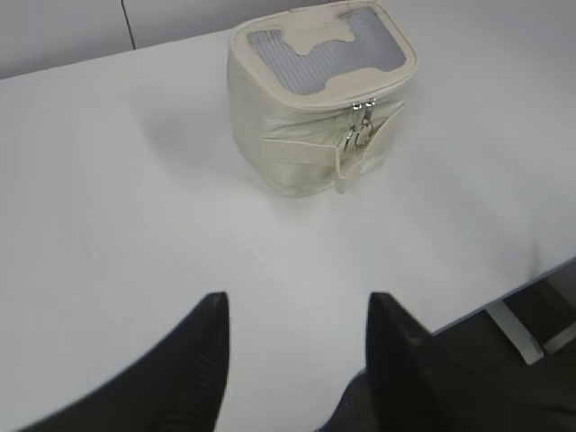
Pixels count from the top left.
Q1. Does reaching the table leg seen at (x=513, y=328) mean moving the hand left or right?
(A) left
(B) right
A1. B

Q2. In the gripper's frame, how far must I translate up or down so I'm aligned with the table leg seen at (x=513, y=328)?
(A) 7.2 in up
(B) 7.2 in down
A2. B

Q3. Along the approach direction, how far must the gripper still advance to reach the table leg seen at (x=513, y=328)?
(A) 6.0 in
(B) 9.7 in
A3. B

